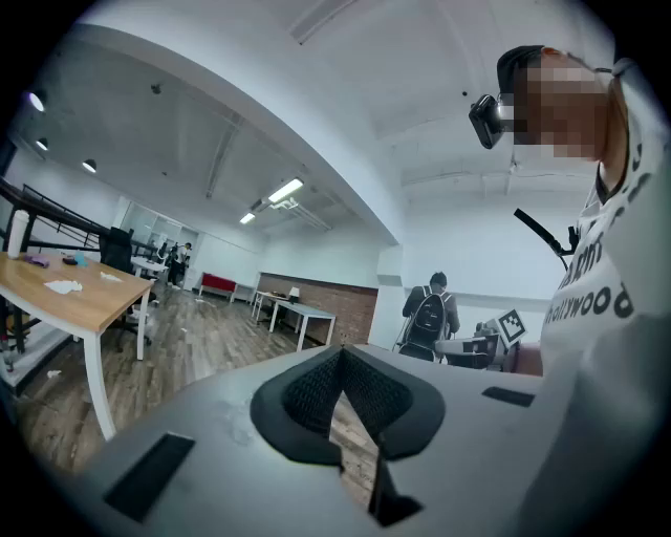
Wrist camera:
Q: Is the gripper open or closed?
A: Open, with a V-shaped gap
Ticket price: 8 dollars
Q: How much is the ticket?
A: 8 dollars
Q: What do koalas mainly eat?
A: Koalas mainly eat eucalyptus leaves.
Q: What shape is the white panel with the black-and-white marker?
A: It is square, tilted so it looks like a diamond.
Q: Is point 362,266 or point 428,272 the nearer one?
A: point 428,272
Q: Find the distance between the backpack at 428,314 and the camera. Measure in m. Leave out the unit.
A: 1.25
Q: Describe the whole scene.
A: A wide fisheye view shows a large white room with a wood-look floor, several tables and ceiling lights. A person in a white top with a head-mounted device is close on the right, and someone wearing a backpack stands further back. Black gripper fingers are in the foreground.
